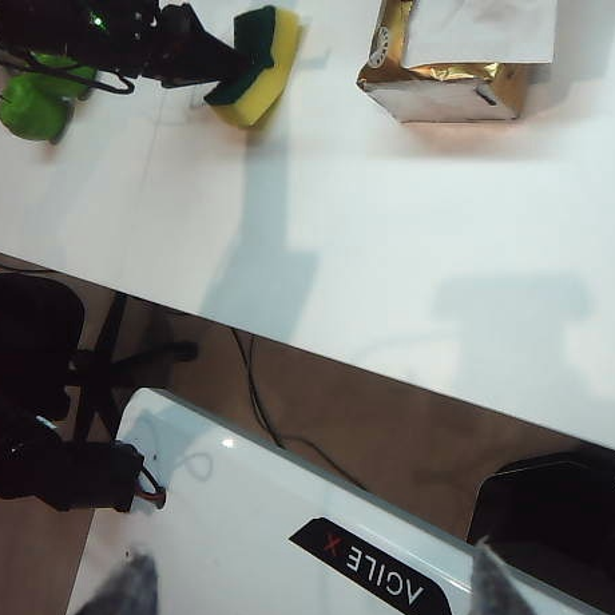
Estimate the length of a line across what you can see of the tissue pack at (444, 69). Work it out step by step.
Actual size ~ 9.9 cm
Opposite edges: (372, 46), (525, 96)
Size in pixels = sqrt((525 - 372)**2 + (96 - 46)**2) = 161 px
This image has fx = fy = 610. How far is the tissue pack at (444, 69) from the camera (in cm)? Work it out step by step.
Distance = focal length * actual size / size in pixels = 610 * 9.9 / 161 = 37.5 cm
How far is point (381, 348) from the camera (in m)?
0.420
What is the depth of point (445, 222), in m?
0.402
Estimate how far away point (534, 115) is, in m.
0.373
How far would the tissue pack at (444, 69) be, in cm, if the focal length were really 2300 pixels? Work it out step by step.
Distance = focal length * actual size / size in pixels = 2300 * 9.9 / 161 = 141.4 cm
